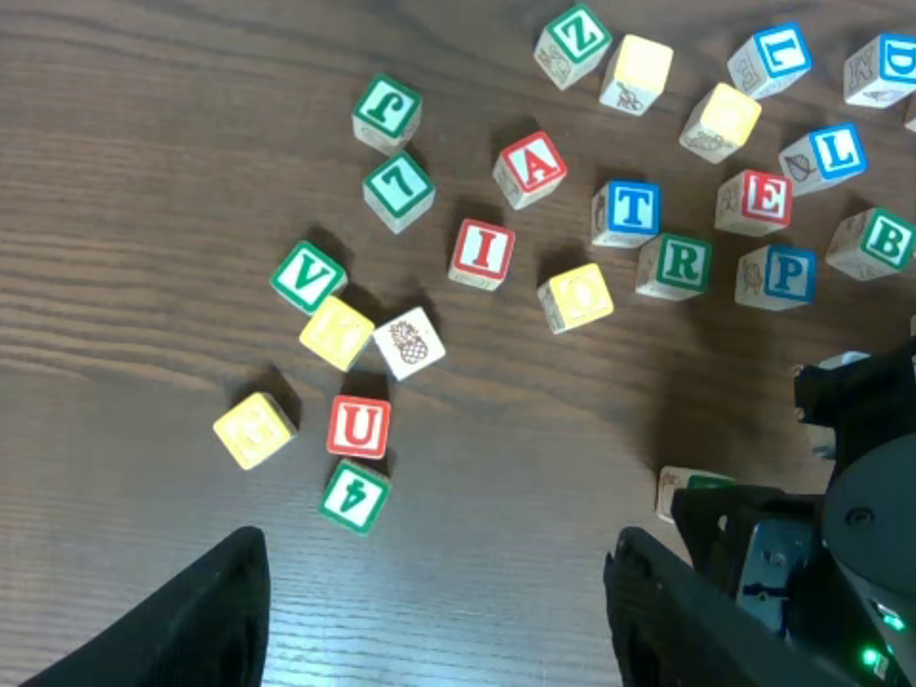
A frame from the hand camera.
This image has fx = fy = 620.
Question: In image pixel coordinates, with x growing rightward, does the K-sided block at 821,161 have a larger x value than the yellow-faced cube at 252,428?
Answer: yes

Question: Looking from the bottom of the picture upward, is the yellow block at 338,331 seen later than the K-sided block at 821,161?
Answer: no

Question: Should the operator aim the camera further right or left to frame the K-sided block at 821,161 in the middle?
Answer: right

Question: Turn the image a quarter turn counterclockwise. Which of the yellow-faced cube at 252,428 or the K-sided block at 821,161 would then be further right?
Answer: the yellow-faced cube

